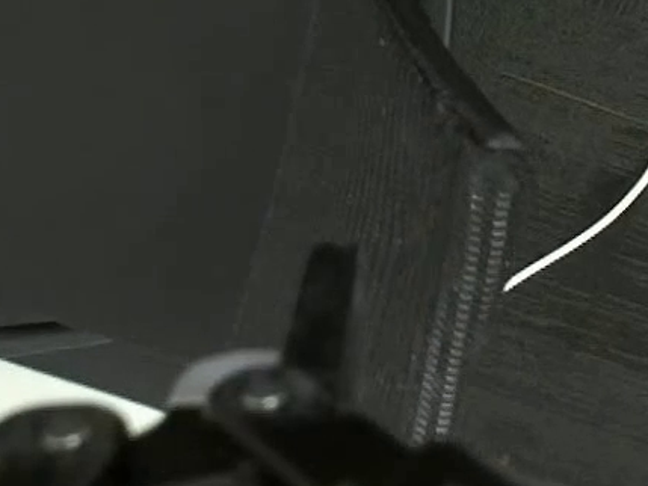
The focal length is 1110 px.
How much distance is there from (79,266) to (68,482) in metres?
0.816

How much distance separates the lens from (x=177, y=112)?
820mm

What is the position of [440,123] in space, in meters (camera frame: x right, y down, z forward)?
(0.030, -0.031, 0.284)

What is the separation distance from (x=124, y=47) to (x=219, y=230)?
0.156 m

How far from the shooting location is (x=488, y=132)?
0.878 ft

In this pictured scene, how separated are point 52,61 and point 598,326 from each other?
839 millimetres

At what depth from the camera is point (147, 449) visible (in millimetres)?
118

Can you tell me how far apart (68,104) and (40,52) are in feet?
0.142

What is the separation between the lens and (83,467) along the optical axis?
10.7cm

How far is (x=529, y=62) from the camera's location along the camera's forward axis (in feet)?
4.091

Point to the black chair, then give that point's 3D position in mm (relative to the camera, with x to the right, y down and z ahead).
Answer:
[80,8], at (-169, -166, 794)

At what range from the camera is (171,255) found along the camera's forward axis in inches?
34.76

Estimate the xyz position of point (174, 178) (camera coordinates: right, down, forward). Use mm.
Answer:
(-110, -49, 849)

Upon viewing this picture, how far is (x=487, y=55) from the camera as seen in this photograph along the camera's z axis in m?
1.252

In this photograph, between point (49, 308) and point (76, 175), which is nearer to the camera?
point (76, 175)

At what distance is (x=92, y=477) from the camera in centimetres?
10.6

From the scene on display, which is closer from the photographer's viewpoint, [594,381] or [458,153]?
[458,153]
